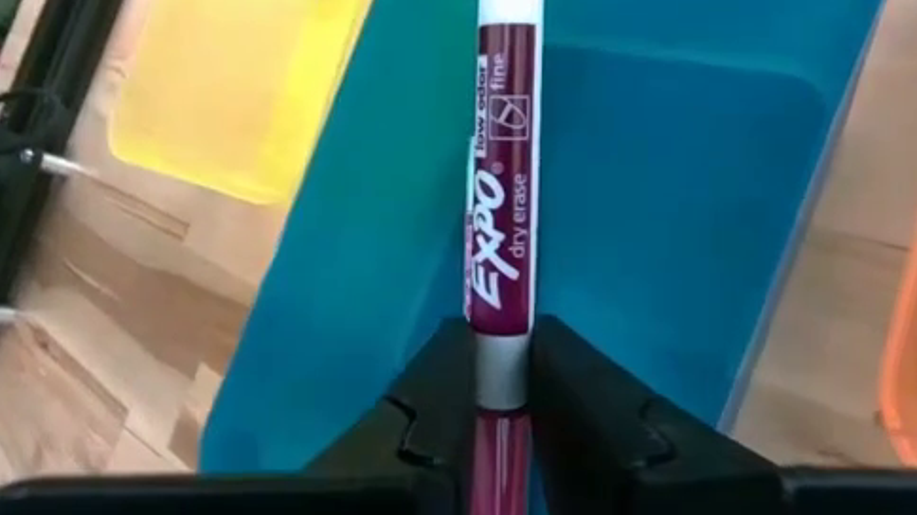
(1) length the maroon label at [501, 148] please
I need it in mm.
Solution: 48 mm
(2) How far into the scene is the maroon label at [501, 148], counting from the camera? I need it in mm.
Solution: 95 mm
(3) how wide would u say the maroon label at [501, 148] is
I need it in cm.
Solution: 1.0 cm
